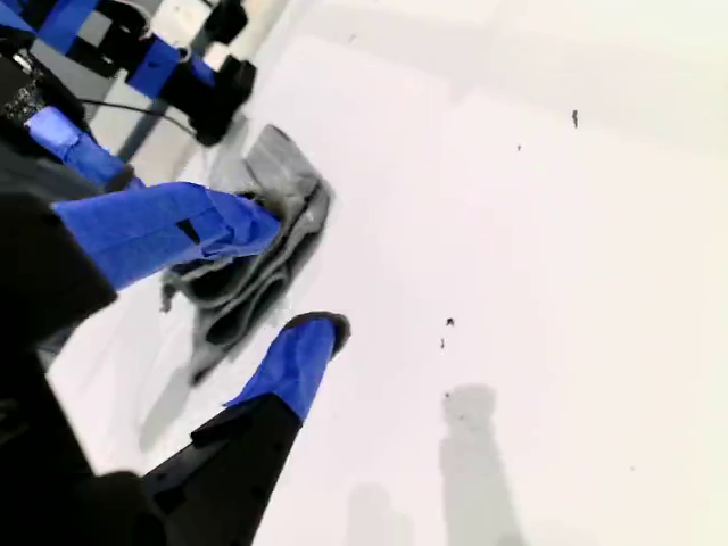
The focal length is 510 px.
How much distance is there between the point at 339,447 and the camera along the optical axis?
21.2cm

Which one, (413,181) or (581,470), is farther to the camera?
(413,181)

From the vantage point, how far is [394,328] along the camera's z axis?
21.5cm

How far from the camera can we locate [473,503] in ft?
0.519

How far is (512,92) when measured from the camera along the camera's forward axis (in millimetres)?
211

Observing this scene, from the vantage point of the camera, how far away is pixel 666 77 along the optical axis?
16.0cm

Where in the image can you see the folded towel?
(256, 261)

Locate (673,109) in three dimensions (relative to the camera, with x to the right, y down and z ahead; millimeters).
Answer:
(91, -49, 154)

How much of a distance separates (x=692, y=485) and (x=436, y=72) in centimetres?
21.1

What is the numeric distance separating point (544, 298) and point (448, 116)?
4.36 inches

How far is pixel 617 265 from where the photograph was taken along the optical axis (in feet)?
0.495

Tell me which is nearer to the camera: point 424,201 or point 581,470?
point 581,470

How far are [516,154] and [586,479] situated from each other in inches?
4.59

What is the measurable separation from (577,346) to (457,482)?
0.058m

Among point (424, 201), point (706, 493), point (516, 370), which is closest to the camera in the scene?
point (706, 493)

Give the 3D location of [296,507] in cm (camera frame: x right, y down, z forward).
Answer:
(-3.0, 9.9, 21.6)

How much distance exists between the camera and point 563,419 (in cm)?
14.7

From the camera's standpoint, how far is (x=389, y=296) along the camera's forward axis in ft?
0.736
